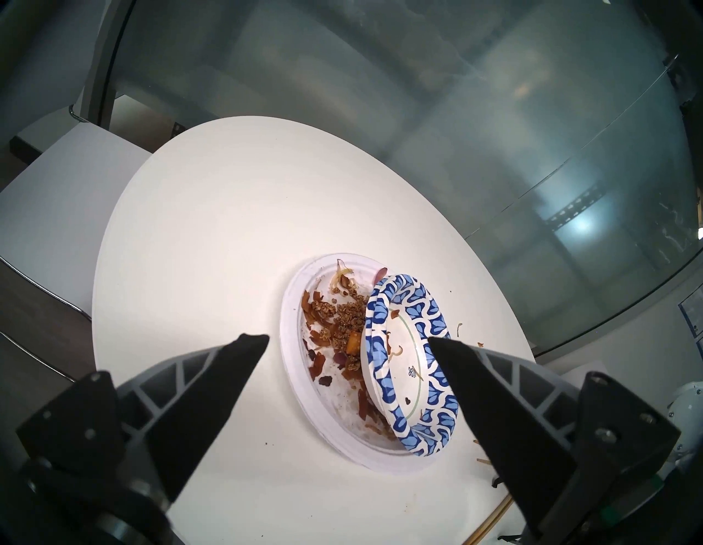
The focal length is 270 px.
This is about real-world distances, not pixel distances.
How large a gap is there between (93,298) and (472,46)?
3.049 feet

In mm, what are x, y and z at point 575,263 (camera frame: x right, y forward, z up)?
(1051, 1116, 36)

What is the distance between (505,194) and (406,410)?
0.913 metres

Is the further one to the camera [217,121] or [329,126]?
[329,126]

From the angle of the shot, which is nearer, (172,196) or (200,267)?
(200,267)

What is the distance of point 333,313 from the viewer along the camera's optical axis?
0.299 m

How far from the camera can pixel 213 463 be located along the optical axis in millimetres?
162

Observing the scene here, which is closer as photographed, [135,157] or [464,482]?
[464,482]

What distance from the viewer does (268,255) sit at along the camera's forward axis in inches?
11.89

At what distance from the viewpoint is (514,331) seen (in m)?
0.674

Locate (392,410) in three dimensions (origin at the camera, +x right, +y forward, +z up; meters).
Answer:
(0.033, 0.199, -0.107)

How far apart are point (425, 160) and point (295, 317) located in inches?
31.66

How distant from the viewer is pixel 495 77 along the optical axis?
66.0cm

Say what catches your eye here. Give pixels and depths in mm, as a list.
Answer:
- plates (372, 349): 210 mm
- blue-patterned plate (403, 361): 317 mm
- white plate (291, 334): 240 mm

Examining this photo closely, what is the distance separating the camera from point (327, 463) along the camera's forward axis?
210 millimetres

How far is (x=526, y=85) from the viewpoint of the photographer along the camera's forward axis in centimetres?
65.5

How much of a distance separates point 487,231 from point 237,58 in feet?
3.454

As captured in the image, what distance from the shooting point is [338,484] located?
20.4 centimetres
